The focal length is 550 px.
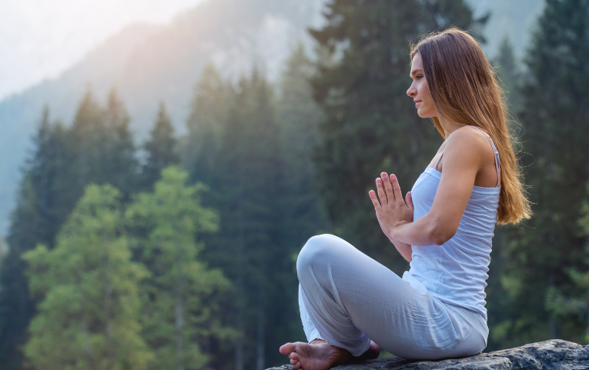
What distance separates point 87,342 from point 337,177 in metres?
10.5

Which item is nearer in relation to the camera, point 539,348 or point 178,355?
point 539,348

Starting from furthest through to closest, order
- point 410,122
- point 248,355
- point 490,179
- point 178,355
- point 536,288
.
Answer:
1. point 248,355
2. point 178,355
3. point 536,288
4. point 410,122
5. point 490,179

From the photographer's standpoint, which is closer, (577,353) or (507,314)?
(577,353)

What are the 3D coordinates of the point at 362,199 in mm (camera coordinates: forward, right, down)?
(15141, 1860, 401)

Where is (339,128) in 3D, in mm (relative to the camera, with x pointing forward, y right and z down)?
(15649, 1267, -1599)

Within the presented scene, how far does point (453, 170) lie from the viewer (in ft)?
7.34

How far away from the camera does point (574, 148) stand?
58.4 feet

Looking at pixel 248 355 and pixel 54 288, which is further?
pixel 248 355

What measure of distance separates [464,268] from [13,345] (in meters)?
31.0

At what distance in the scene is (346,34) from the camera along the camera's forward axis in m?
16.0

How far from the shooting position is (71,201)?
29744 millimetres

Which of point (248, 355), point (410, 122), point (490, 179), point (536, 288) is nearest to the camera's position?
point (490, 179)

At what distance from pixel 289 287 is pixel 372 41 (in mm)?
14781

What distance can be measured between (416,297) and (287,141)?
29472mm

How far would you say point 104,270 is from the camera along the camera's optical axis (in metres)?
19.7

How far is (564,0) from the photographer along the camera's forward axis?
19300 millimetres

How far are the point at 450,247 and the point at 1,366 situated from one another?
30682mm

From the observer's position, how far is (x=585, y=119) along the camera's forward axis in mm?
18001

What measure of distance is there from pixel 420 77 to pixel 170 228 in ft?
69.0

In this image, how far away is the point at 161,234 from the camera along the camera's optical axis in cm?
2248

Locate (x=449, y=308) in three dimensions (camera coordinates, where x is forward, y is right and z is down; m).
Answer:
(2.36, 0.66, 0.53)

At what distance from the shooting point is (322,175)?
15867mm
